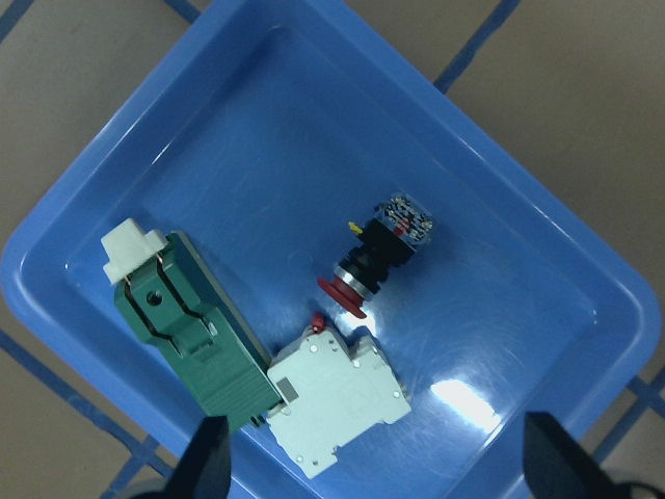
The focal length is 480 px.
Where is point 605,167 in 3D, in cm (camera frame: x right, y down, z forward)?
(17.6, -5.4, 31.4)

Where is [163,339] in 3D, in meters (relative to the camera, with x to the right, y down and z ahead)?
(-0.097, 0.050, 0.273)

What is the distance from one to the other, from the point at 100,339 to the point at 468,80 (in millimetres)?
280

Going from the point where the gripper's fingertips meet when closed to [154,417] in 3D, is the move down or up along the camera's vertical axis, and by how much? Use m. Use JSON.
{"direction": "down", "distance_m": 0.040}

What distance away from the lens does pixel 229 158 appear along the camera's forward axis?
1.009 feet

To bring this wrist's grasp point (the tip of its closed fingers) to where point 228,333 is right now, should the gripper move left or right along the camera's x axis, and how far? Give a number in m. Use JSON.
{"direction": "left", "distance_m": 0.075}

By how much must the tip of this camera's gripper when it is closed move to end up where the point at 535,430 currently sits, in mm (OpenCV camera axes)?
(44, -7, -26)

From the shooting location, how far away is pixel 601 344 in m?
0.304

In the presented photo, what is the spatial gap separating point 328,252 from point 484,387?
0.444 feet

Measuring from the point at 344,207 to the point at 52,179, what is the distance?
185mm

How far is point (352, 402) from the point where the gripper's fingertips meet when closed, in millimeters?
123

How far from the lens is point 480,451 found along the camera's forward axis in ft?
1.040

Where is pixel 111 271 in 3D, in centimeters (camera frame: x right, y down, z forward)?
(-12.6, 1.2, 27.2)

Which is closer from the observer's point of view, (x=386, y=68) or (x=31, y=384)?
(x=386, y=68)

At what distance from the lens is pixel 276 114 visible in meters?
0.307

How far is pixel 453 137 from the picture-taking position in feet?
0.934

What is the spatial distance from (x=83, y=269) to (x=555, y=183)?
308 mm

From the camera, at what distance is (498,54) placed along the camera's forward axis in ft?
1.015

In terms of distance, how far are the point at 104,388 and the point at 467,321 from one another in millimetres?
226

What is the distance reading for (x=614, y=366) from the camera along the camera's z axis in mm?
291

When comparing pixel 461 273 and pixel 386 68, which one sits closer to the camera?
pixel 386 68

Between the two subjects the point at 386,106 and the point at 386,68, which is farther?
the point at 386,106

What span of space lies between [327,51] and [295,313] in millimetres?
167

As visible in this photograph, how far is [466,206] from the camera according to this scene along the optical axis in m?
0.312

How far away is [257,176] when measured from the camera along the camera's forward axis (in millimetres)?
308
